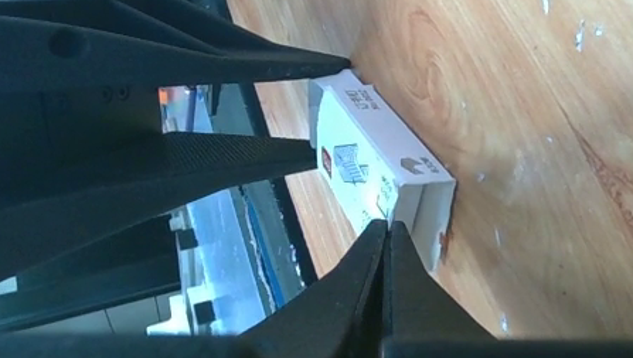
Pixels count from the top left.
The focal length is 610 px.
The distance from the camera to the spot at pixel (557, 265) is 11.5 centimeters.
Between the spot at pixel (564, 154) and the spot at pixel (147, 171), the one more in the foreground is the spot at pixel (564, 154).
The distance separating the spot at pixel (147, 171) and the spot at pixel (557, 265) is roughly 12.8 centimeters.
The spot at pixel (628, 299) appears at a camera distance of 9.7 centimeters.
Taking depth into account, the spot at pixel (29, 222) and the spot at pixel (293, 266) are 18.0 centimeters apart.
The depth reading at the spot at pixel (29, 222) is 17.8 centimeters.
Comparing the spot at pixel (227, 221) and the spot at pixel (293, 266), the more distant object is the spot at pixel (227, 221).
